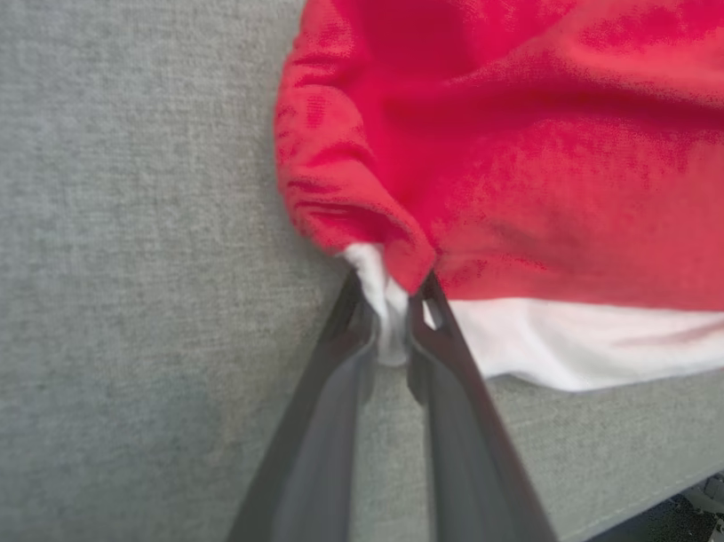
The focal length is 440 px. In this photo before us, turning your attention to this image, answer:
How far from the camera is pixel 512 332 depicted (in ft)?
0.361

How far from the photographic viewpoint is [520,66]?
3.13 inches

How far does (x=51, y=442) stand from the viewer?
0.083 metres

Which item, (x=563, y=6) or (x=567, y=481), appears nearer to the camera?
(x=563, y=6)

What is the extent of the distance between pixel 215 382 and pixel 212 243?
3.0 centimetres

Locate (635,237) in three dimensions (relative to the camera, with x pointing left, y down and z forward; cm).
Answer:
(-5.9, -0.7, 9.0)

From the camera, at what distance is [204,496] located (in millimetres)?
92

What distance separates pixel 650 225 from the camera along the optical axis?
0.292 ft

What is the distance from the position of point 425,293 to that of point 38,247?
7.7 cm

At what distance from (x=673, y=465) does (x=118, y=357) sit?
6.85 inches

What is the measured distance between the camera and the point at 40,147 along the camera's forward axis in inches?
3.30

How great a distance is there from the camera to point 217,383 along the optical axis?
93 millimetres

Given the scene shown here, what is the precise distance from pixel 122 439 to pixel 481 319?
8.3 cm

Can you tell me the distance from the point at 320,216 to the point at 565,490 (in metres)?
0.110

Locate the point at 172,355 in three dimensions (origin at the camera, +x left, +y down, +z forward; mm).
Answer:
(39, 17, 90)

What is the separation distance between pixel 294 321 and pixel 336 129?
43 mm

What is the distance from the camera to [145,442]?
0.088 meters

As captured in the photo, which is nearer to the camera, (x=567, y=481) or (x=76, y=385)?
(x=76, y=385)

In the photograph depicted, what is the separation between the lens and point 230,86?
97 millimetres

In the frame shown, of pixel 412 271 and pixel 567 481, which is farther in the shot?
pixel 567 481

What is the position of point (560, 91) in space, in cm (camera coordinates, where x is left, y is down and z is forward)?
(-3.8, -3.4, 7.9)
